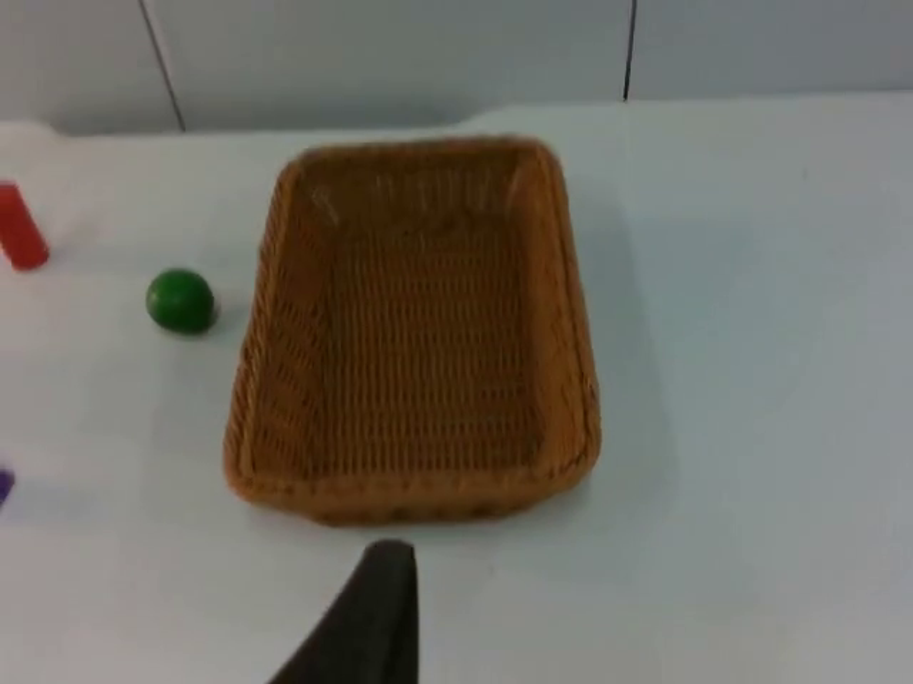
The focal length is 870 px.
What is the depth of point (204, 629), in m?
0.45
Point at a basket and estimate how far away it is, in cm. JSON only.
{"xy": [417, 378], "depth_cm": 55.2}
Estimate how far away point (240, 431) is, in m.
0.46
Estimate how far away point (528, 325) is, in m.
0.57
